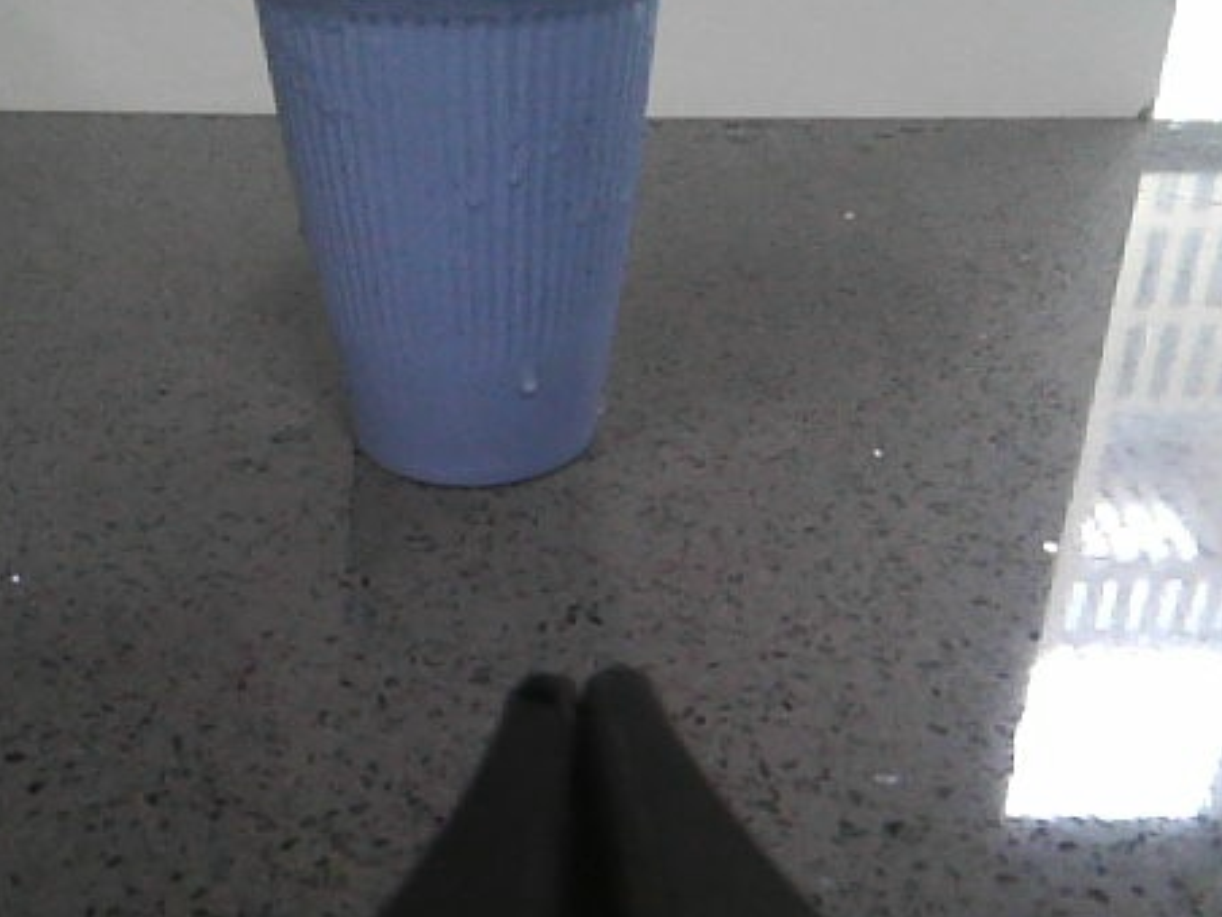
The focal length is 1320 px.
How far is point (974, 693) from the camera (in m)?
0.228
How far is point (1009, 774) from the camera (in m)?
0.210
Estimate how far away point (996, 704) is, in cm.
22.5
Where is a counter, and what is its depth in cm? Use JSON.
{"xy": [39, 609], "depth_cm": 24.6}
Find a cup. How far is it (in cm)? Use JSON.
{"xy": [455, 201], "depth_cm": 23.1}
